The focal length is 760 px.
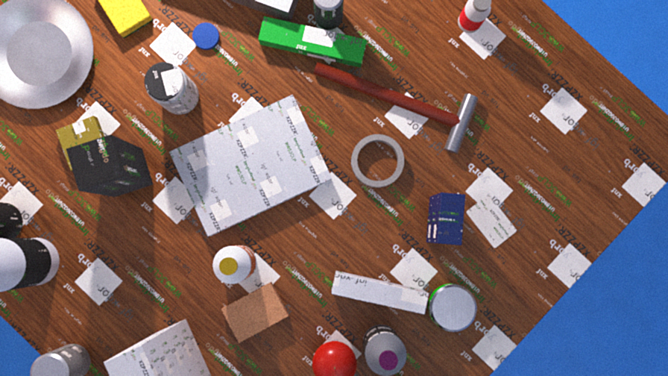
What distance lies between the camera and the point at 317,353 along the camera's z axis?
135.6 cm

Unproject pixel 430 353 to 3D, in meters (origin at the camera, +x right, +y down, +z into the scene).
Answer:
(0.178, 0.306, 1.409)

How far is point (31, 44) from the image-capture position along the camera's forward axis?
1.438 m

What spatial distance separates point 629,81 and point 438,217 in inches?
19.04

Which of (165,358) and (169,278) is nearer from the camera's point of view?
(165,358)

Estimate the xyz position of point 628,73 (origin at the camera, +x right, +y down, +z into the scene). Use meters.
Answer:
(0.833, -0.323, 2.159)

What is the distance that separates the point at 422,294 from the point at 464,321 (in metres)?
0.111

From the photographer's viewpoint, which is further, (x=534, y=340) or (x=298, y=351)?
(x=534, y=340)

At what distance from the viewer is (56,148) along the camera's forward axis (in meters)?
1.431

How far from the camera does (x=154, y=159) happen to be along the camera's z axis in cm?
143.0

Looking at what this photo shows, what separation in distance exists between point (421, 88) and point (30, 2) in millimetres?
750

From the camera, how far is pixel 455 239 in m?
1.267

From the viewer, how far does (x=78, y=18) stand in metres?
1.423

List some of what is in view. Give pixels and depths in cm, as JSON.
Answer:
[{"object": "card", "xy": [491, 221], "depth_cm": 142.3}, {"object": "cap", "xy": [206, 36], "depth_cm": 143.0}, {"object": "plate", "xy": [42, 52], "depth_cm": 143.7}, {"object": "can", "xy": [452, 307], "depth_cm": 137.9}]

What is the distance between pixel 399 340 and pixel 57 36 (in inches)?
33.31

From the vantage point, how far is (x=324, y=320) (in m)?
1.412

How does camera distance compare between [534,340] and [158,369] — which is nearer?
[158,369]

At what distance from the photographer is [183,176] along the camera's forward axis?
1399 mm
